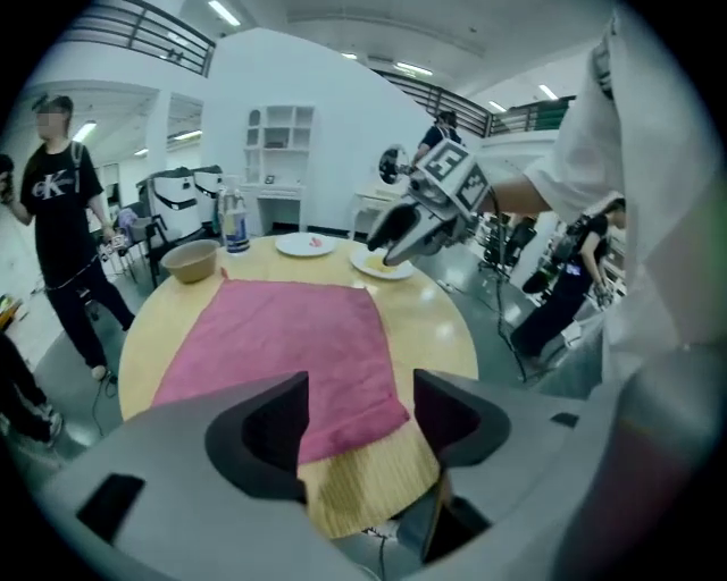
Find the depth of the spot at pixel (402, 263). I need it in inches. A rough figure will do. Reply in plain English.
Close to 16 inches.
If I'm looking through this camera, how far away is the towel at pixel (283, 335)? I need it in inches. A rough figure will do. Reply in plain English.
Roughly 8 inches.
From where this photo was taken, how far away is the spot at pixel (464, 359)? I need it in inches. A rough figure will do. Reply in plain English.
The camera is 9 inches from the spot at pixel (464, 359).
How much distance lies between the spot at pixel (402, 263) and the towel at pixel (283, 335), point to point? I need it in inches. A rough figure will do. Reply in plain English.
Somewhere around 12 inches.
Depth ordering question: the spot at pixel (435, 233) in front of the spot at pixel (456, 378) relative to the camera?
No.
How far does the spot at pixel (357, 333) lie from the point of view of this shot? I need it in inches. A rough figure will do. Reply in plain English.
9 inches.
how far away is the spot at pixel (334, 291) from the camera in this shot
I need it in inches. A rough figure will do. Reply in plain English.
About 12 inches from the camera.
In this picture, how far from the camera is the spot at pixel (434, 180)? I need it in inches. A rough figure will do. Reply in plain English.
Its depth is about 8 inches.
